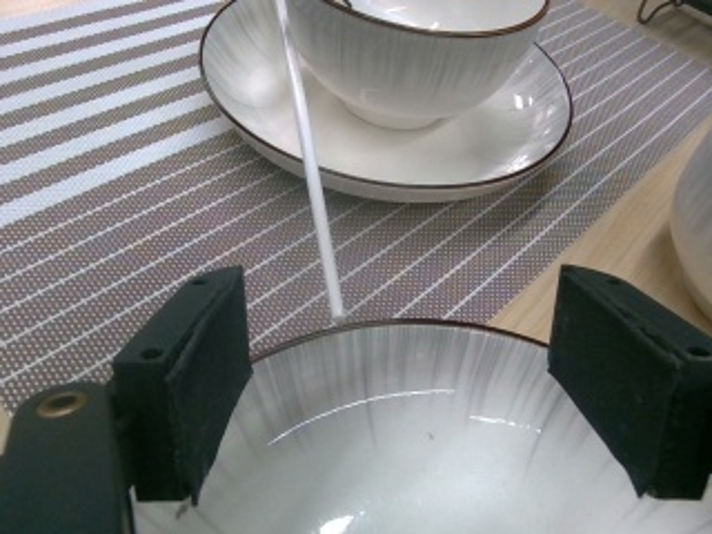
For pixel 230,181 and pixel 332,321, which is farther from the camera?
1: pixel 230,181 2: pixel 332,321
1
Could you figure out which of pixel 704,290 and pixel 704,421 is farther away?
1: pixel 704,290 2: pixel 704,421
1
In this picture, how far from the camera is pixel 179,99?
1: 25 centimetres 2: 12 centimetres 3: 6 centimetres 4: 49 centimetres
1
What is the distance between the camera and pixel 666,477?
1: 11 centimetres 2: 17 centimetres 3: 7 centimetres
3
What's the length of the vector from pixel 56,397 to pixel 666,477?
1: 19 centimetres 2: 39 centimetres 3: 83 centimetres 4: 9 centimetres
4
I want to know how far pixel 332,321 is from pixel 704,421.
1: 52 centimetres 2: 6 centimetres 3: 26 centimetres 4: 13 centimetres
4
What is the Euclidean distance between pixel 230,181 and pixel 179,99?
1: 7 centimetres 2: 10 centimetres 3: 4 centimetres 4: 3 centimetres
1
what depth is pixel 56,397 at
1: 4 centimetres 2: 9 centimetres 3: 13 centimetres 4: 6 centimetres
4
